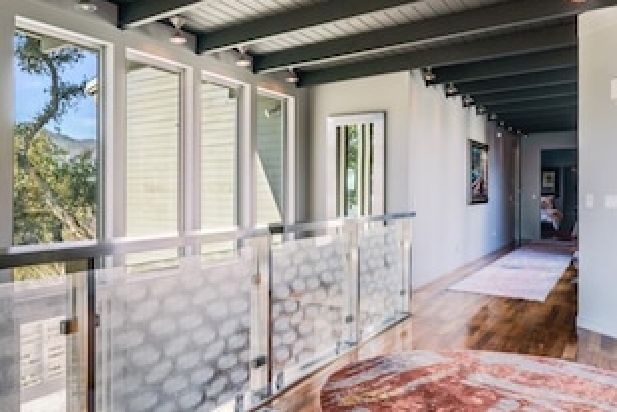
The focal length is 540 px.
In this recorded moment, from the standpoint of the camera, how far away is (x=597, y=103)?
5.41m

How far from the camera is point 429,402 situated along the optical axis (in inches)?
137

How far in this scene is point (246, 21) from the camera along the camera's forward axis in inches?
207

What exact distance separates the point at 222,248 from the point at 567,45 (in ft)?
15.1

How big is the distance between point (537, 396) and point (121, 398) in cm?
259

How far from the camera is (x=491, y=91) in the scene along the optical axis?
854 centimetres

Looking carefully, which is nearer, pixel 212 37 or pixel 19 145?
pixel 19 145

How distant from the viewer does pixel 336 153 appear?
299 inches

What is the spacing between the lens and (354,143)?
24.7ft

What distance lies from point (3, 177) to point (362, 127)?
487 cm

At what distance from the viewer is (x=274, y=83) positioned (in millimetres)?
7018

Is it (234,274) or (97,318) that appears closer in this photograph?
(97,318)

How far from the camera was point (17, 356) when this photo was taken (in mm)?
1913

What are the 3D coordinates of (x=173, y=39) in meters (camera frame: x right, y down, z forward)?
(-1.33, -1.62, 5.05)

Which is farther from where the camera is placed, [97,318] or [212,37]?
[212,37]

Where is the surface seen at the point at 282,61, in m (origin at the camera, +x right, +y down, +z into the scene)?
(-0.35, -1.71, 6.36)

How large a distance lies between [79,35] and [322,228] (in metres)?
2.57

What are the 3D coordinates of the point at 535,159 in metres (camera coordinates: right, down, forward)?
(5.37, -1.17, 14.32)

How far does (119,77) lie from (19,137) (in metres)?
1.16

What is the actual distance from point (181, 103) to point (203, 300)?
10.8 feet

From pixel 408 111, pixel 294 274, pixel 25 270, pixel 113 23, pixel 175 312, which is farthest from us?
pixel 408 111

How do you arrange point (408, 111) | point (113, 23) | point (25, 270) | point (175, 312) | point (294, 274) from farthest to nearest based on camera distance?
point (408, 111) > point (113, 23) > point (294, 274) > point (175, 312) > point (25, 270)

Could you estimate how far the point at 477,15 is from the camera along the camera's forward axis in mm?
5049
